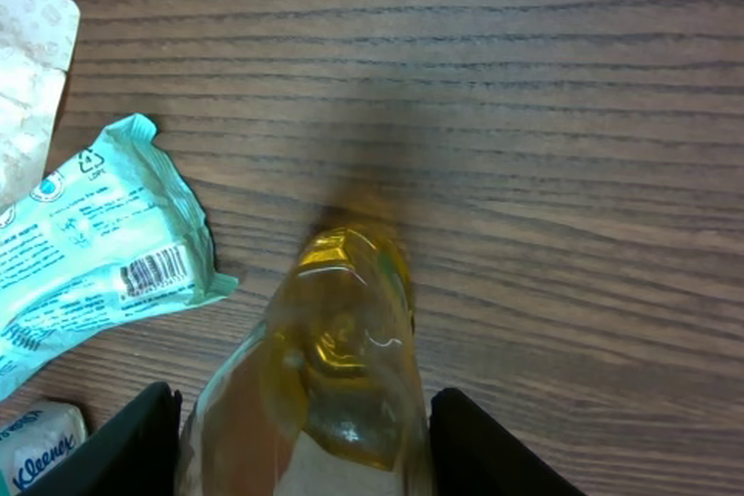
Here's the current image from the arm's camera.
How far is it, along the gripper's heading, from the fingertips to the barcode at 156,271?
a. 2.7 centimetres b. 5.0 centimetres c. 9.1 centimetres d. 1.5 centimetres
c. 9.1 centimetres
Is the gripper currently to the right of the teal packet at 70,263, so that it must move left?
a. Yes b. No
a. Yes
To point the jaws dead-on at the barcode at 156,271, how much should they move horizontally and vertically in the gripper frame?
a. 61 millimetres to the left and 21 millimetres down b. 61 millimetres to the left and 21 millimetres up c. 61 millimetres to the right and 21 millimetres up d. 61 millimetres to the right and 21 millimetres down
a. 61 millimetres to the left and 21 millimetres down
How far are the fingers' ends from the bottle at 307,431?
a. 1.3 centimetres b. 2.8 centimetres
a. 1.3 centimetres
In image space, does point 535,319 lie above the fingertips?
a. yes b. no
a. yes
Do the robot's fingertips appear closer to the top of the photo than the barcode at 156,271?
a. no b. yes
a. no
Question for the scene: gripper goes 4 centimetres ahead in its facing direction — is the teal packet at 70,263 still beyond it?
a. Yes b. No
a. Yes
